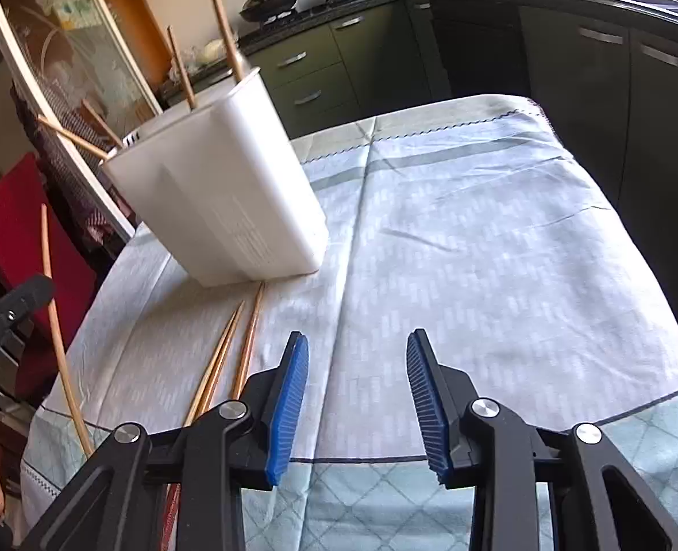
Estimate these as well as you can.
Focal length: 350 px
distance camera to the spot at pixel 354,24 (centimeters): 138.4
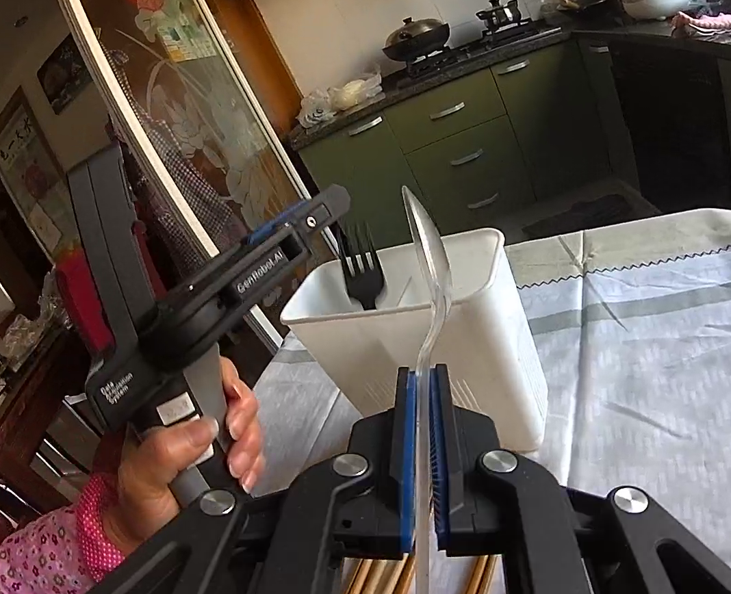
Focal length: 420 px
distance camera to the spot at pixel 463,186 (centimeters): 175.4
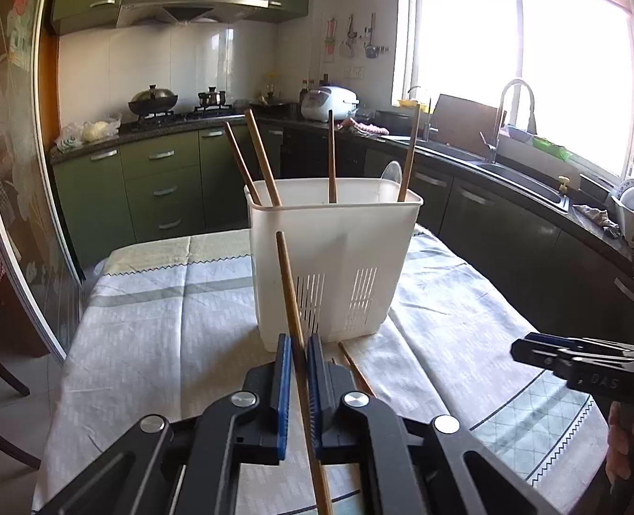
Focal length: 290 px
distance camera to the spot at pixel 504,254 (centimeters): 80.1
